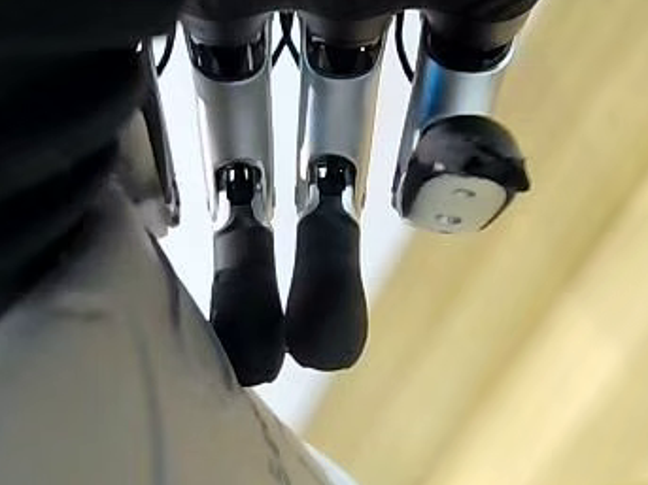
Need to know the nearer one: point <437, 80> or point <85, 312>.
point <85, 312>
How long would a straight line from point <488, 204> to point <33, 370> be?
89 mm
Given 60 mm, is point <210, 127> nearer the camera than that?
no
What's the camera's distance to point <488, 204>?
116 mm
